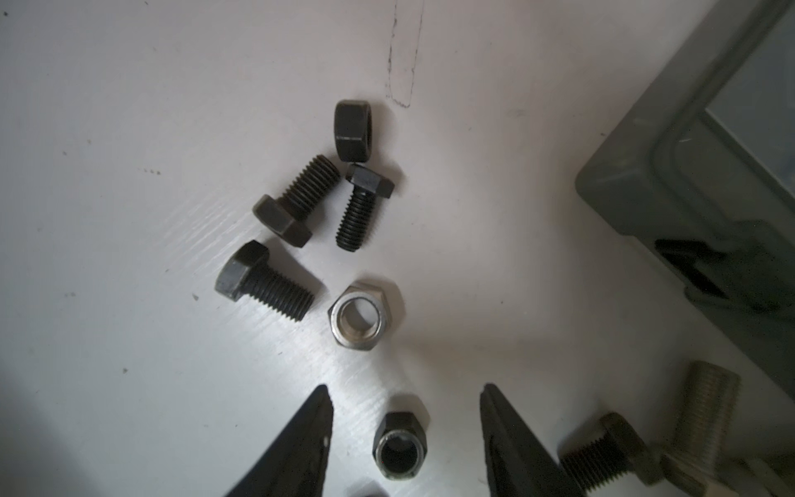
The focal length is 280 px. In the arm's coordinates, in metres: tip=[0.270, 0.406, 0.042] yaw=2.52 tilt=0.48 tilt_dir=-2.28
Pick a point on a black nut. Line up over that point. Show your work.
Black nut: at (399, 445)
Where the gripper would land: (399, 364)
Gap right in the image ≈ 0.000 m
Gap up in the image ≈ -0.029 m
Image right, in the arm's axes = (cos(yaw), sin(yaw)) = (cos(2.52), sin(2.52)) = (-0.813, 0.582)
Image up, in the arm's axes = (-sin(yaw), cos(yaw)) = (-0.582, -0.813)
Move = gap right * image right + gap up * image up = 0.000 * (-0.813, 0.582) + (-0.029) * (-0.582, -0.813) = (0.017, 0.024) m
Goal = tip + move = (0.270, 0.406) + (0.017, 0.024) = (0.287, 0.430) m
Length of the move = sqrt(0.017^2 + 0.024^2) = 0.029 m
Lined up before the move (within 0.02 m)? 0.029 >= 0.02, so no
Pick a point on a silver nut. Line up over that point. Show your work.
Silver nut: at (358, 314)
Where the gripper would land: (399, 364)
Gap right in the image ≈ -0.019 m
Gap up in the image ≈ 0.022 m
Image right, in the arm's axes = (cos(yaw), sin(yaw)) = (cos(2.52), sin(2.52)) = (-0.813, 0.582)
Image up, in the arm's axes = (-sin(yaw), cos(yaw)) = (-0.582, -0.813)
Move = gap right * image right + gap up * image up = -0.019 * (-0.813, 0.582) + 0.022 * (-0.582, -0.813) = (0.003, -0.029) m
Goal = tip + move = (0.270, 0.406) + (0.003, -0.029) = (0.273, 0.377) m
Length of the move = sqrt(0.003^2 + (-0.029)^2) = 0.029 m
Lined up before the move (within 0.02 m)? 0.029 >= 0.02, so no
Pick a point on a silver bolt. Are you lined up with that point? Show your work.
Silver bolt: at (704, 413)
Where the gripper would land: (399, 364)
Gap right in the image ≈ 0.132 m
Gap up in the image ≈ -0.016 m
Image right, in the arm's axes = (cos(yaw), sin(yaw)) = (cos(2.52), sin(2.52)) = (-0.813, 0.582)
Image up, in the arm's axes = (-sin(yaw), cos(yaw)) = (-0.582, -0.813)
Move = gap right * image right + gap up * image up = 0.132 * (-0.813, 0.582) + (-0.016) * (-0.582, -0.813) = (-0.098, 0.090) m
Goal = tip + move = (0.270, 0.406) + (-0.098, 0.090) = (0.172, 0.496) m
Length of the move = sqrt((-0.098)^2 + 0.090^2) = 0.133 m
Lined up (within 0.02 m)? 0.133 >= 0.02, so no
